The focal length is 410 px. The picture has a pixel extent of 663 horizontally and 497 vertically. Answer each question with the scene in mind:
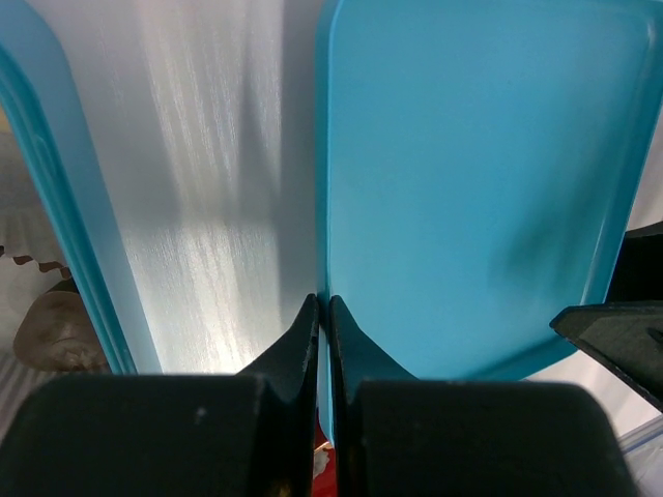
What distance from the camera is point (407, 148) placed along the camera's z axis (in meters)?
0.15

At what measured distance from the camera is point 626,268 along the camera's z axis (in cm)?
23.6

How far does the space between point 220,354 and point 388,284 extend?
0.09 meters

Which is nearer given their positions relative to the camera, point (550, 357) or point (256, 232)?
point (256, 232)

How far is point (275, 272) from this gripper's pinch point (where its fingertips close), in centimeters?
3.9

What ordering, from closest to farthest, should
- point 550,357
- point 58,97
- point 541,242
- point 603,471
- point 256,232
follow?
point 603,471
point 58,97
point 256,232
point 541,242
point 550,357

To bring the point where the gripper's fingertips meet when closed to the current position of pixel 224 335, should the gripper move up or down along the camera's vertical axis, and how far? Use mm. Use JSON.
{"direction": "down", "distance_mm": 21}

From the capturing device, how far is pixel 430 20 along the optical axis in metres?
0.13

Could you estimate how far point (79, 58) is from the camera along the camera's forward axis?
11.3 cm

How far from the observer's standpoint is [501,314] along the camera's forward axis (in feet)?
0.72

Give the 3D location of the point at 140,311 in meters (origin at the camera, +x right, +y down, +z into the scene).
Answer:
(-0.077, 0.024, 0.163)

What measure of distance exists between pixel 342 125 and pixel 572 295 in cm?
19.4

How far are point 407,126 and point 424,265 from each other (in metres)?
0.06

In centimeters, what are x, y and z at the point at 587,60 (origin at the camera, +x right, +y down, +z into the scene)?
(11.1, -8.2, 17.4)

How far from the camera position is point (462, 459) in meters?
0.03

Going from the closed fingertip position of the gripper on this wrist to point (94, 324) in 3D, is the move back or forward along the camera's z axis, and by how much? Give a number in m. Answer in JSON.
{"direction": "back", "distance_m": 0.054}

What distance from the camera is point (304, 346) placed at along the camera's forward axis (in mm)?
94

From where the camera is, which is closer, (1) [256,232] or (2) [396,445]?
(2) [396,445]

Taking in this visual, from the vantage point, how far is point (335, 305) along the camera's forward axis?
0.13 metres

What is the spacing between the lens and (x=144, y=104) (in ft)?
0.41

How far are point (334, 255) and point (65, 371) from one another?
102 mm

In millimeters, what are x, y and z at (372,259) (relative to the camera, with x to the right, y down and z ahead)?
(16, 3, 161)

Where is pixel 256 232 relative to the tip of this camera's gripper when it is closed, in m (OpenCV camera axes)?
(-0.027, -0.026, 0.016)

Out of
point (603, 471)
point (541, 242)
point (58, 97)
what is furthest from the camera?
point (541, 242)

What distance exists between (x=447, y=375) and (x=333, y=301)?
4.70 inches

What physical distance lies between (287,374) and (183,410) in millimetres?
46

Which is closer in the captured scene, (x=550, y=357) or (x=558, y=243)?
(x=558, y=243)
